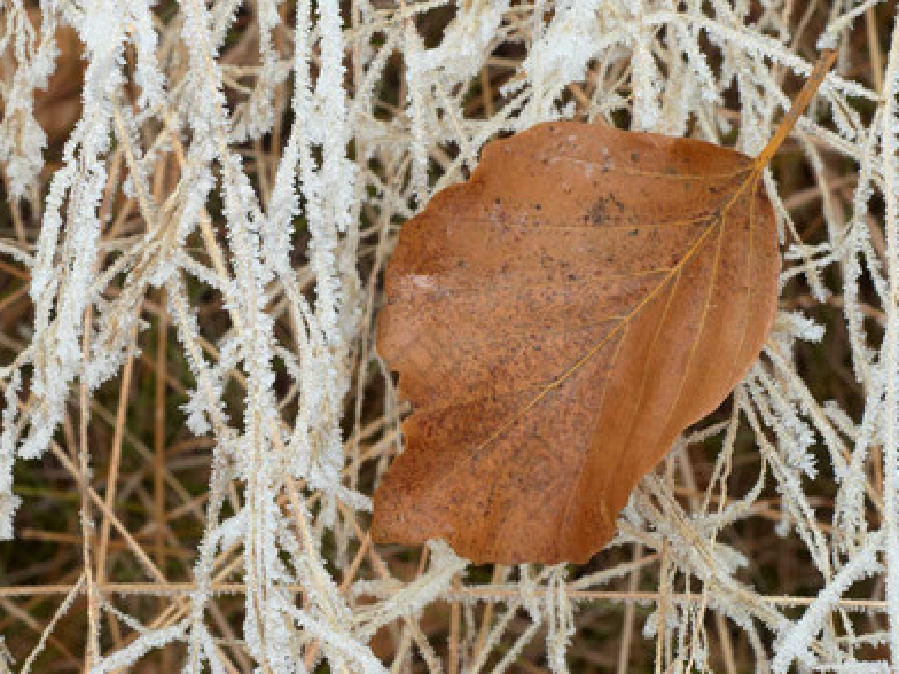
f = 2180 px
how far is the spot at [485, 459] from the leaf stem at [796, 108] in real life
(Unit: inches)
~2.5in
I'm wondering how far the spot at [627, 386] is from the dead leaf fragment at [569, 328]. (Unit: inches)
~0.4in
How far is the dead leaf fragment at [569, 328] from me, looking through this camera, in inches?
~11.6in
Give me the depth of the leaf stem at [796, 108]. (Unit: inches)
~11.4in
